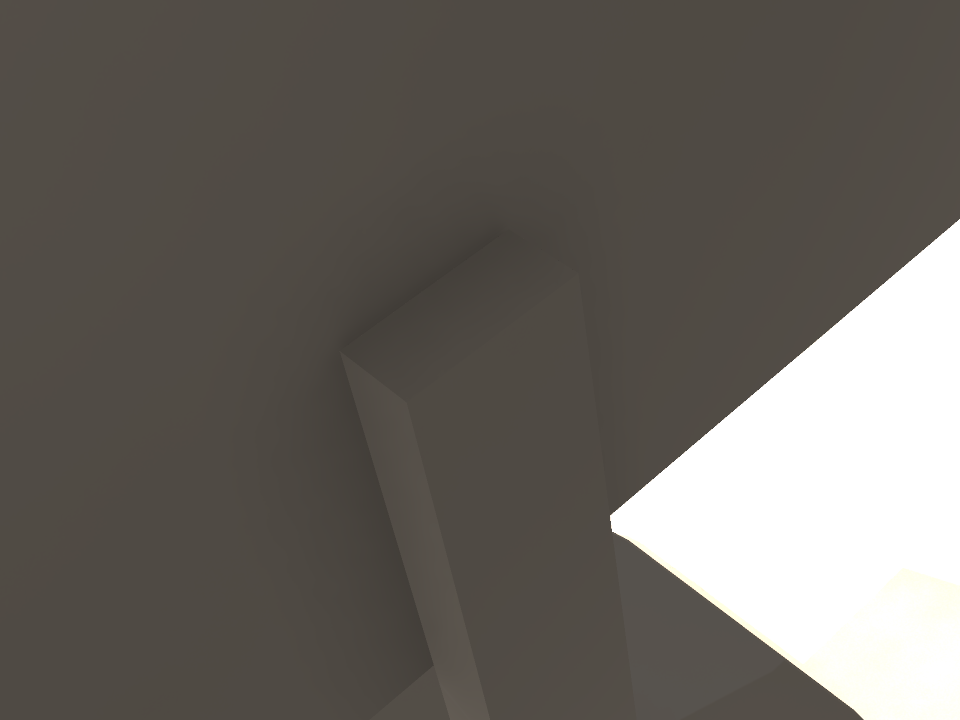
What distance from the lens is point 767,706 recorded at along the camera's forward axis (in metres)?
0.58

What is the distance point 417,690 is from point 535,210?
281 millimetres

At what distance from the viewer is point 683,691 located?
0.59 metres

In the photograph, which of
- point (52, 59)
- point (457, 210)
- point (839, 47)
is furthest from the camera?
point (839, 47)

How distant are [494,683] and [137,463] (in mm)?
148

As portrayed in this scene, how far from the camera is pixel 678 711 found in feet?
1.93

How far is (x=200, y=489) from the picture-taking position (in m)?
0.36

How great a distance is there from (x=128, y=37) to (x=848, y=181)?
0.28 m

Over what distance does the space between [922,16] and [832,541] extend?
249 mm

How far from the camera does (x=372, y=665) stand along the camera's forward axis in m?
0.44

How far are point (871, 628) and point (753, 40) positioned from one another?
11.25 inches

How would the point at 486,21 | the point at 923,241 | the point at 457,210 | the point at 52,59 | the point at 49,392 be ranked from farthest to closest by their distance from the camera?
the point at 923,241 > the point at 457,210 > the point at 486,21 > the point at 49,392 > the point at 52,59

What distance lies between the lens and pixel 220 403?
34.6cm

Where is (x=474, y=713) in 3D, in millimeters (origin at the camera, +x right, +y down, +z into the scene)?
(-2, 106, 458)

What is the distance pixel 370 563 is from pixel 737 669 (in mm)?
232

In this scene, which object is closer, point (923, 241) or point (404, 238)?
point (404, 238)

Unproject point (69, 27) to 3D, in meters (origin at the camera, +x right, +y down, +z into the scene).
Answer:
(-0.073, -0.059, 0.273)

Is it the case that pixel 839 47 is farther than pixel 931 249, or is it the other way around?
pixel 931 249

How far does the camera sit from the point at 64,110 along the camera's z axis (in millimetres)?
281

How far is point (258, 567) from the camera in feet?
1.26

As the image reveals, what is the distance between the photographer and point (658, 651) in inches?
23.90

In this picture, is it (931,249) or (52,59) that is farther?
(931,249)

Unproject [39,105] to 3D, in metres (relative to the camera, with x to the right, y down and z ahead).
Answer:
(-0.080, -0.046, 0.277)
